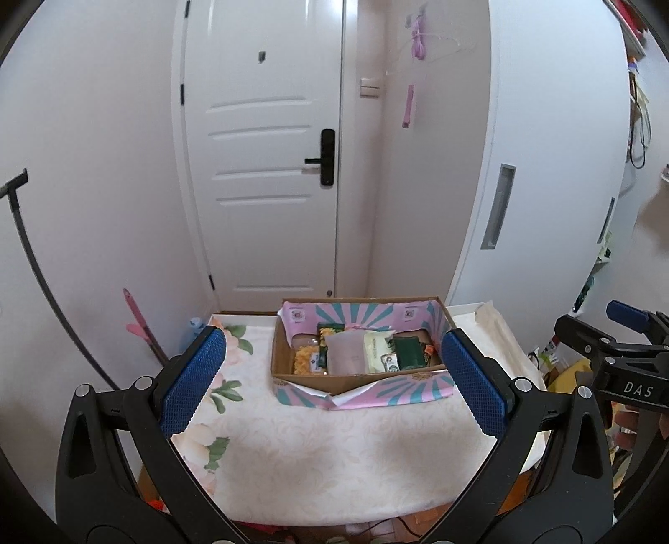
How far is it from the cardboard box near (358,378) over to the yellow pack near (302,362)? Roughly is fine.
My estimate is 13 cm.
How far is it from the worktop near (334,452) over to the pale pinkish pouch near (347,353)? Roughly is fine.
My estimate is 17 cm.
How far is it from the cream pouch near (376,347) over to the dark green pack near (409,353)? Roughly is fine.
My estimate is 6 cm.
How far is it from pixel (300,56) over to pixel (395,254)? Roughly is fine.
My estimate is 95 cm.
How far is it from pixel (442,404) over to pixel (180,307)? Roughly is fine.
My estimate is 123 cm.
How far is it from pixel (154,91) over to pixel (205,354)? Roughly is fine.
My estimate is 119 cm.
